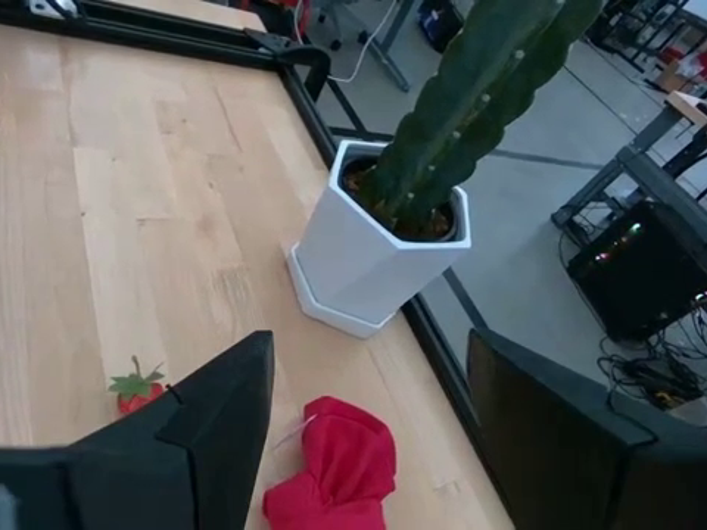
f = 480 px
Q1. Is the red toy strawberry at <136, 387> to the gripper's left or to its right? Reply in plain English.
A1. Compared with the jaws, the red toy strawberry at <136, 387> is off to the left.

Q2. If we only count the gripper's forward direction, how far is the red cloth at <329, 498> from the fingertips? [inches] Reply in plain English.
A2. The remaining forward travel before the fingers are even with the red cloth at <329, 498> is 5.9in.

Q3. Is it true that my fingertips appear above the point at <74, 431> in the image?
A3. Yes.

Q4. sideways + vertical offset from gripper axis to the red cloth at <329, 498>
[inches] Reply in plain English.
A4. To line the gripper up with the red cloth at <329, 498> in its own frame, it should move 0.3in to the left and 8.0in down.

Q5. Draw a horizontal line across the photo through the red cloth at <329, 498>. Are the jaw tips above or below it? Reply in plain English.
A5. In the photo, the jaw tips are above the red cloth at <329, 498>.

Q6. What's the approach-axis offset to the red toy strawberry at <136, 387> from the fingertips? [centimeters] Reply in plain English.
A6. The forward offset of the red toy strawberry at <136, 387> from the gripper's fingertips along the gripper's pointing direction is 19.7cm.

